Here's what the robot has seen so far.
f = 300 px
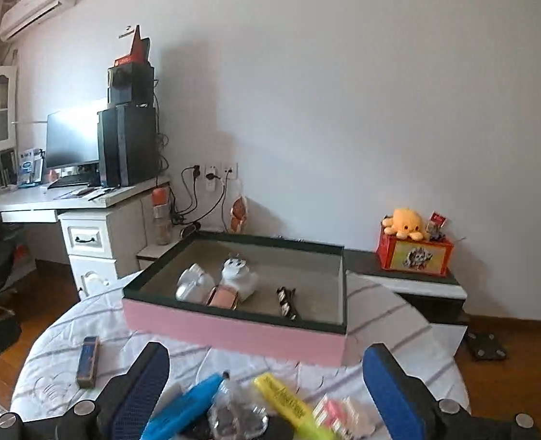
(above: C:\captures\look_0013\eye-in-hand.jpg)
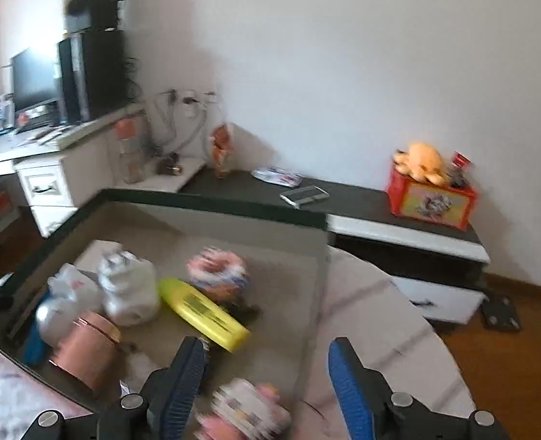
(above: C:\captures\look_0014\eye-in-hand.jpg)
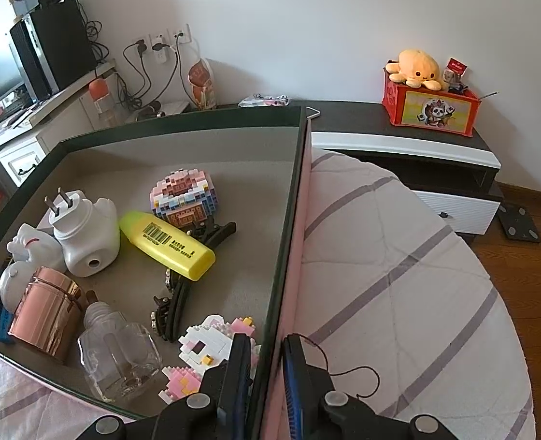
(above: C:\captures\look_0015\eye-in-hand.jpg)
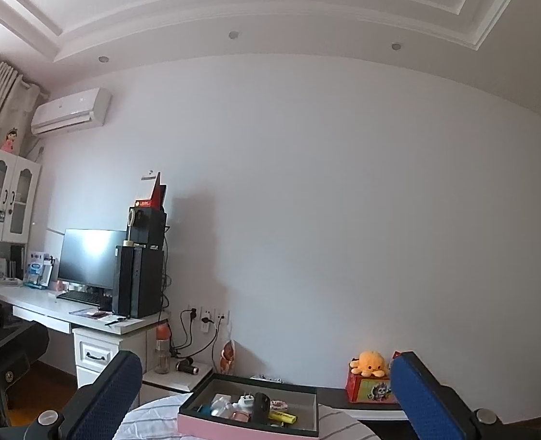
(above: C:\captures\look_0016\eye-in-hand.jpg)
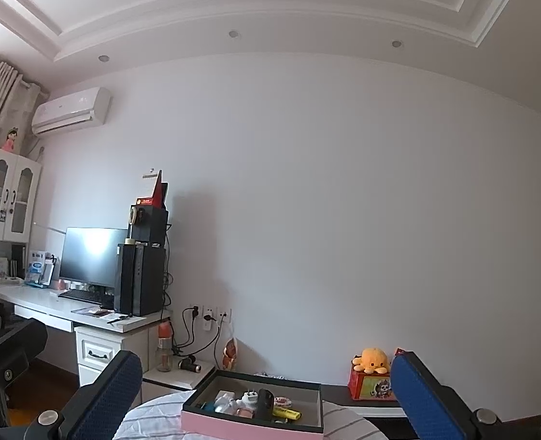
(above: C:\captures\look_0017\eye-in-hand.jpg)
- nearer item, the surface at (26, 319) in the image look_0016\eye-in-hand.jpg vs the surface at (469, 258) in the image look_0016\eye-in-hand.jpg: the surface at (26, 319) in the image look_0016\eye-in-hand.jpg
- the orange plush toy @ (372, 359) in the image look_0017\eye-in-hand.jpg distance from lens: 133 cm
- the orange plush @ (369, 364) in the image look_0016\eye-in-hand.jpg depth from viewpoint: 132 cm
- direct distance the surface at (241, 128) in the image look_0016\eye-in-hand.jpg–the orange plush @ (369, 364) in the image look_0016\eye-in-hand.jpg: 157 cm
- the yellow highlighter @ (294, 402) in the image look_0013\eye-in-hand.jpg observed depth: 24 cm
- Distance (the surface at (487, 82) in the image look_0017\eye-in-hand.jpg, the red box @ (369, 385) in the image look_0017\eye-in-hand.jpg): 229 cm
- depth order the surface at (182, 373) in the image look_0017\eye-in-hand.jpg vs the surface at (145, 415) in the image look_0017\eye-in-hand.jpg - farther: the surface at (182, 373) in the image look_0017\eye-in-hand.jpg
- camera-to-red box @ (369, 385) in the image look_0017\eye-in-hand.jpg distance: 128 cm
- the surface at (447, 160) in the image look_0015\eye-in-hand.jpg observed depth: 81 cm
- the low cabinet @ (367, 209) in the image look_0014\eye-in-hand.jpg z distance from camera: 106 cm
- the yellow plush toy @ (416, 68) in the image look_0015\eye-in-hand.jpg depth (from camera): 80 cm
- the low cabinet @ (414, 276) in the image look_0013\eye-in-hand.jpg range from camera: 119 cm
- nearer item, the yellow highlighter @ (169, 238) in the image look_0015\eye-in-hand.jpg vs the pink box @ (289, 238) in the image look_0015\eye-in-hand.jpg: the pink box
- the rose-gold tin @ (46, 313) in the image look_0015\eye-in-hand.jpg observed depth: 14 cm
